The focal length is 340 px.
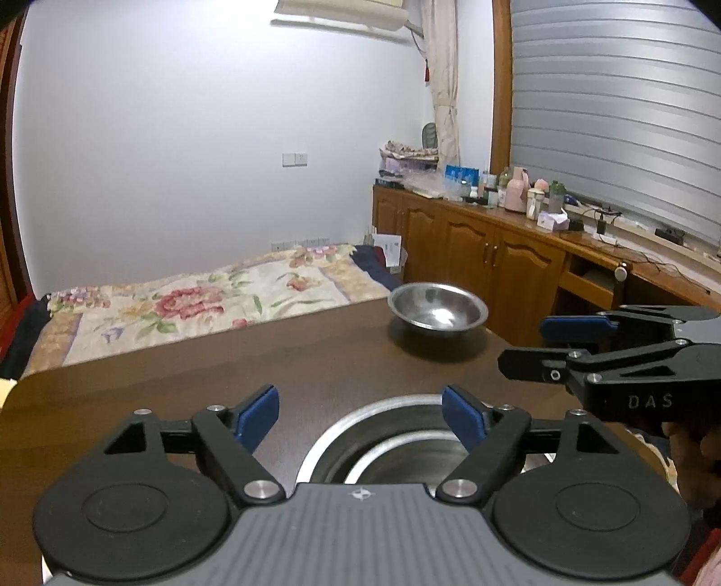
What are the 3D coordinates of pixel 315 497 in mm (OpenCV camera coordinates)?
(-9, 36, 58)

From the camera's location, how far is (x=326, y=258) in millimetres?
1495

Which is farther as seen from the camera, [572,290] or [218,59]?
[218,59]

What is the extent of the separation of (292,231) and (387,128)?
104.7cm

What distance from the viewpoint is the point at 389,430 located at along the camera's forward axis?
23.6 centimetres

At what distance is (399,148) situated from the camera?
210.8cm

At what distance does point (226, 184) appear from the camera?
74.74 inches

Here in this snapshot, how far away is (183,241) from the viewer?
6.252 feet

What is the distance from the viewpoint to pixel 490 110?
5.681 ft

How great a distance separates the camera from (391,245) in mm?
2207

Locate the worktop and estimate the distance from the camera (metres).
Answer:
[180, 383], 0.331 metres

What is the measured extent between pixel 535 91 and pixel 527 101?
0.088 meters

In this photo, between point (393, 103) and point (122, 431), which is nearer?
point (122, 431)

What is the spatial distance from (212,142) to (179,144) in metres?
0.219

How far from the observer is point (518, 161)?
68.94 inches

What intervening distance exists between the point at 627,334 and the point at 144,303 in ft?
4.435

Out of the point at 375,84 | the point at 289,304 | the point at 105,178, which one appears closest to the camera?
the point at 289,304

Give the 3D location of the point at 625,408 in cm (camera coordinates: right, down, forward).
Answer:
(10.8, 3.9, 10.4)

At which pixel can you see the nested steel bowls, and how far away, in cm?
[396,432], 23.8 cm
